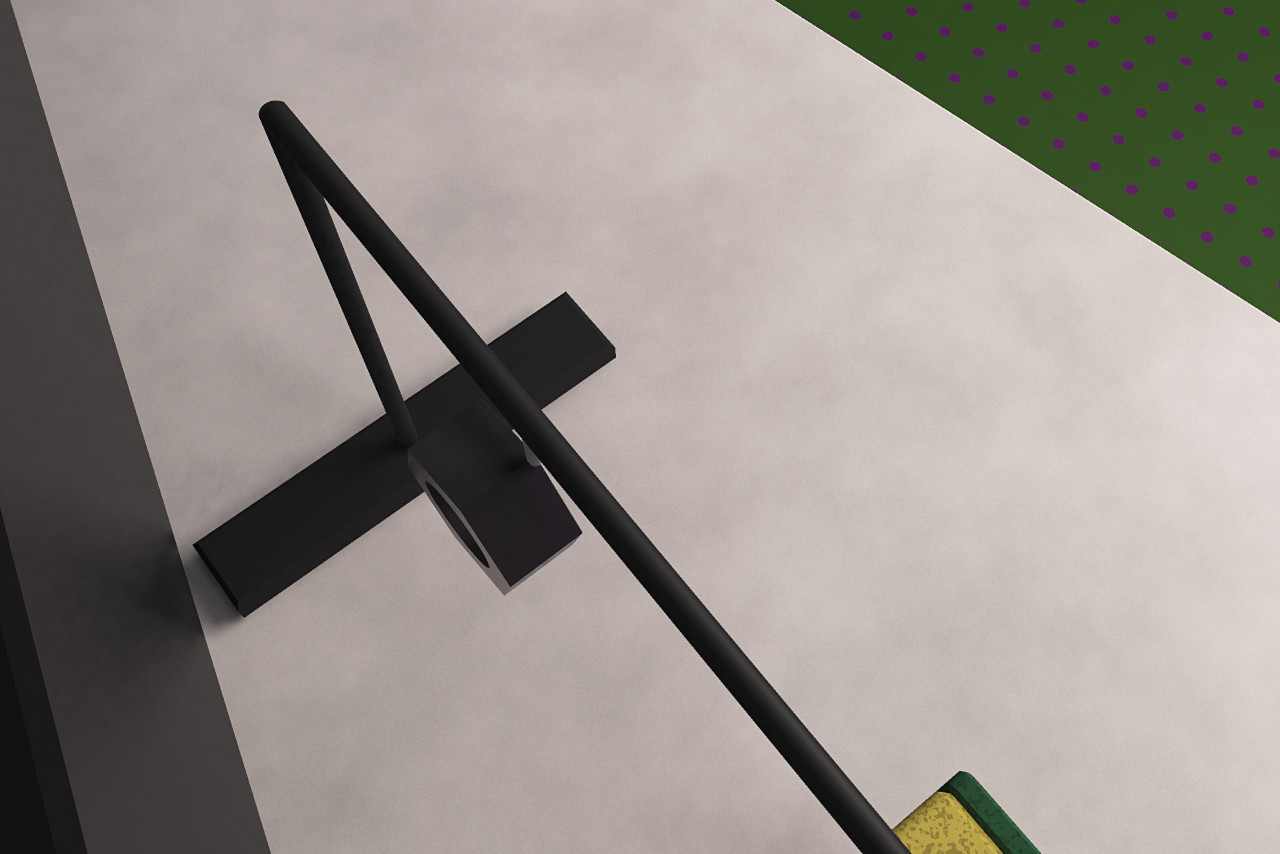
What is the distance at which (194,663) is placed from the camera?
1.444 feet

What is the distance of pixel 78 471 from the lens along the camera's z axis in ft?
1.28

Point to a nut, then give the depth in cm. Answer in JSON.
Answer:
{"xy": [493, 496], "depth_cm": 30.0}

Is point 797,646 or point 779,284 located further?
point 779,284

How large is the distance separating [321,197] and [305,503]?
0.523ft

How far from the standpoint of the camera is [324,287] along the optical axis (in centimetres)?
52.7

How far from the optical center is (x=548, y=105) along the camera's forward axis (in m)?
0.56

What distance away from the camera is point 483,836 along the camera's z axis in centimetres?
44.3

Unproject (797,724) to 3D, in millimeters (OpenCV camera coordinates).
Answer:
(29, 55, 255)

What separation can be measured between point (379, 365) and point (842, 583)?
17.4 centimetres

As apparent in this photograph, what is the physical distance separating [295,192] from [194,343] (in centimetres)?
19.7

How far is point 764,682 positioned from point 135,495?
0.885 feet

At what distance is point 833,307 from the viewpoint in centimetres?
52.1

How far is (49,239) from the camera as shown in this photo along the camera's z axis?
18.69 inches

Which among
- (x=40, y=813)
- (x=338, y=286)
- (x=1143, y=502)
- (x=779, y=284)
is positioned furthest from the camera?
(x=779, y=284)

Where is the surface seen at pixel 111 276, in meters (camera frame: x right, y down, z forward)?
(-0.202, -0.058, 0.531)

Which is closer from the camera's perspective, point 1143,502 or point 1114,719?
point 1114,719

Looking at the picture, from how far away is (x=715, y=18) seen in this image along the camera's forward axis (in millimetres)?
578
